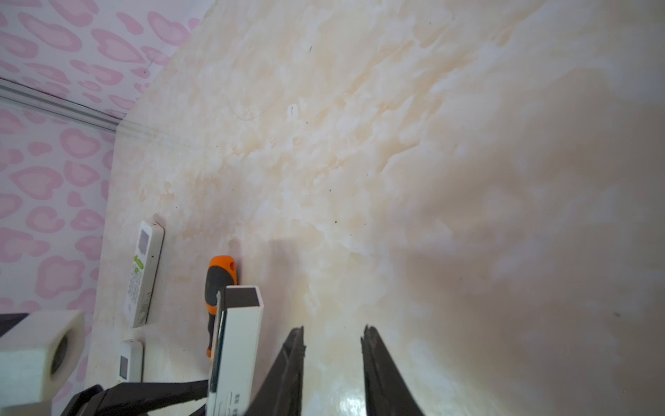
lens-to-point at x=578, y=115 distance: 9.4cm.
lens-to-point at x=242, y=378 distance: 14.5cm.
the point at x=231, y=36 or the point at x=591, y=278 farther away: The point at x=231, y=36.
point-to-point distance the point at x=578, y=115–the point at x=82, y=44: 69.3cm.
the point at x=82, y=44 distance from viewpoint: 42.7cm.
